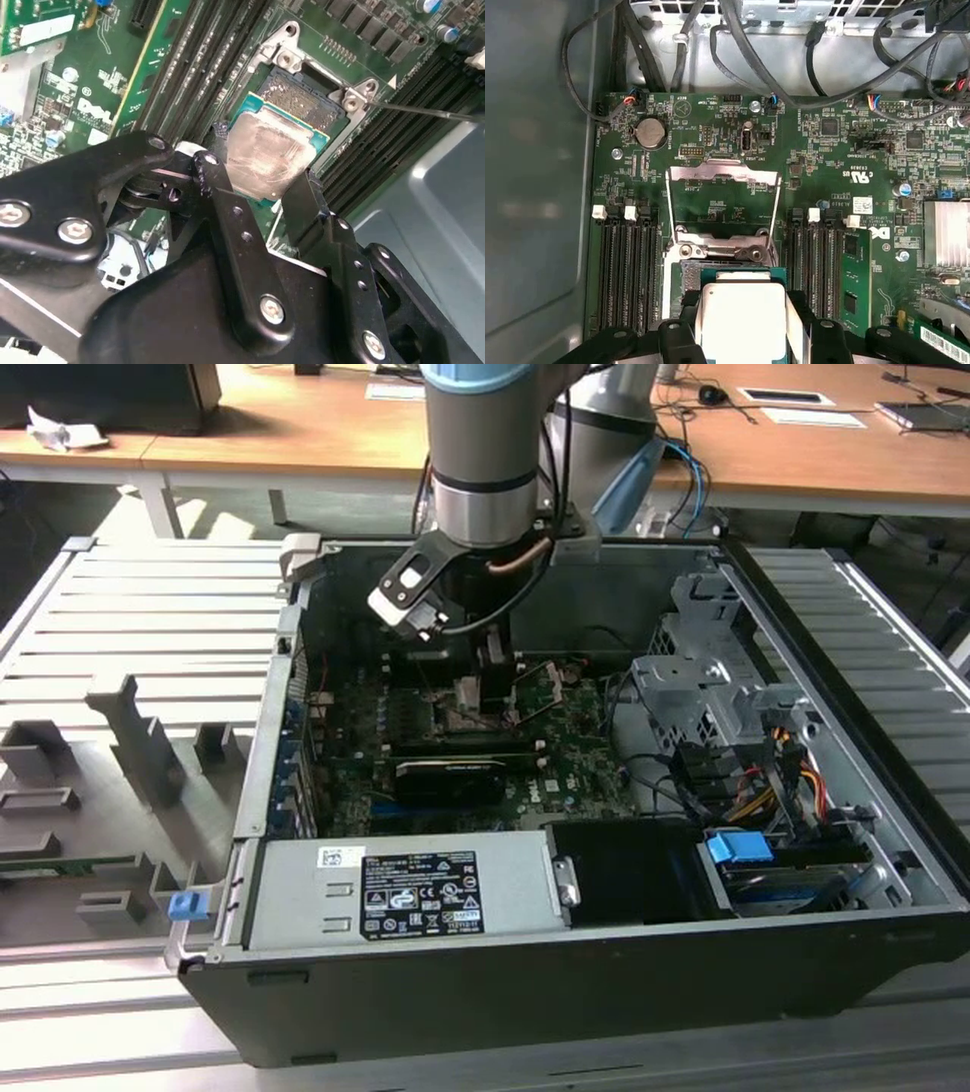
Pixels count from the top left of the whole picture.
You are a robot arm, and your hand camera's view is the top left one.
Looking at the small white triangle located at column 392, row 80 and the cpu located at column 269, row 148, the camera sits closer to the cpu.
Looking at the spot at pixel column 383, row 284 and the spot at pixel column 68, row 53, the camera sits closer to the spot at pixel column 383, row 284.
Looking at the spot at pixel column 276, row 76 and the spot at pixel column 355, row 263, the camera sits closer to the spot at pixel column 355, row 263.
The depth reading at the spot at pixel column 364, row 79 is 168 millimeters.
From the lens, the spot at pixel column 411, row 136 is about 186 millimeters away.
